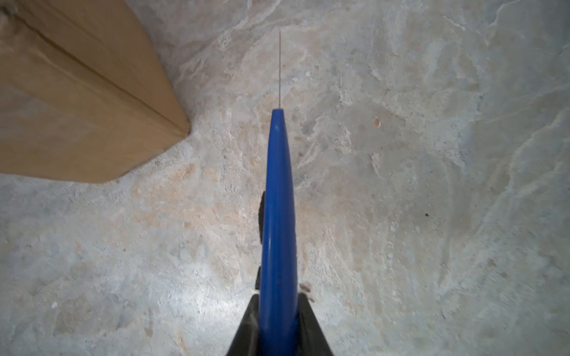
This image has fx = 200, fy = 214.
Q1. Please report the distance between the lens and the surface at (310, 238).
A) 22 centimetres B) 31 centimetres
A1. A

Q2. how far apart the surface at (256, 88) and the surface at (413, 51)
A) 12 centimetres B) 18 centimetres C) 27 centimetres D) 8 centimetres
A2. B

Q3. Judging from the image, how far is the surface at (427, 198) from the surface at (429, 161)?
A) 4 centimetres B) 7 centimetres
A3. A

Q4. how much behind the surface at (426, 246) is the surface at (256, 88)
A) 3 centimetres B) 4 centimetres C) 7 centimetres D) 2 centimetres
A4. B

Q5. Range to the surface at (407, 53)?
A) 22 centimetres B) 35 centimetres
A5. A

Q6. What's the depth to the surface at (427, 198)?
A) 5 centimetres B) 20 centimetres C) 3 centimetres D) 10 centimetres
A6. B

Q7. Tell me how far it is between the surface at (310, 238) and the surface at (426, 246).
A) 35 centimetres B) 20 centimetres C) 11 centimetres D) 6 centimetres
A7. C

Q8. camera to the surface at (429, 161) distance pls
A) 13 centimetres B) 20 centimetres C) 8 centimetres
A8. B

